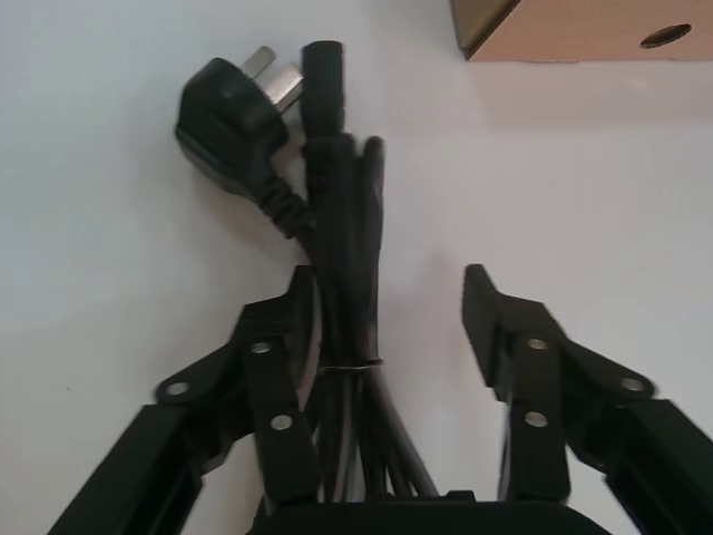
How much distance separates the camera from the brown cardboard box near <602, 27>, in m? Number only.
0.191
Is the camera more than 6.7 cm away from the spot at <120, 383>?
Yes
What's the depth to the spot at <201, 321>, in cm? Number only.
17.0
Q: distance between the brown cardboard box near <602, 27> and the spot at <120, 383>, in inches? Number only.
8.8
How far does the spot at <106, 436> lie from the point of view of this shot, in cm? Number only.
15.8
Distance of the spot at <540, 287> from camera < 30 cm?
Yes
